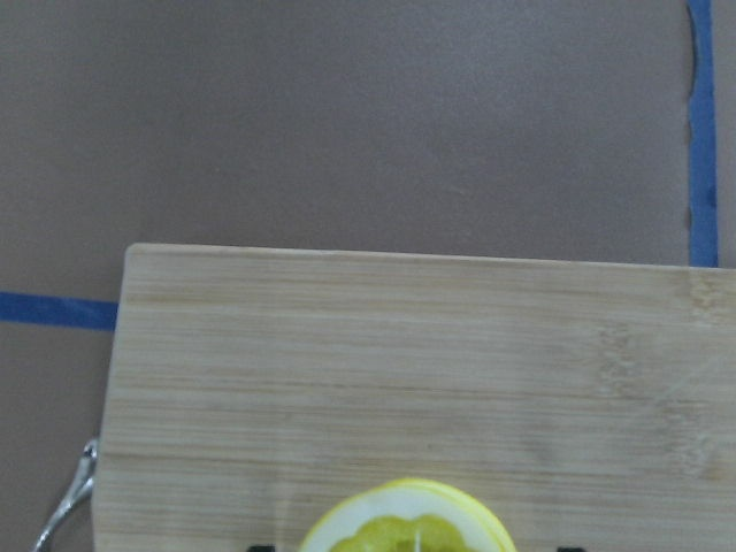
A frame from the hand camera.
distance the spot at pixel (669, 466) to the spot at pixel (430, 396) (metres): 0.07
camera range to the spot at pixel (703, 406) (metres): 0.16
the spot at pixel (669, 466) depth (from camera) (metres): 0.16
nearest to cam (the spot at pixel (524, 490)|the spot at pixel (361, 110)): spot at pixel (524, 490)
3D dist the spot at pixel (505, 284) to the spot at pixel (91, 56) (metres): 0.18
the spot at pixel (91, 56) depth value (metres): 0.20
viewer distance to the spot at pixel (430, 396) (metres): 0.16
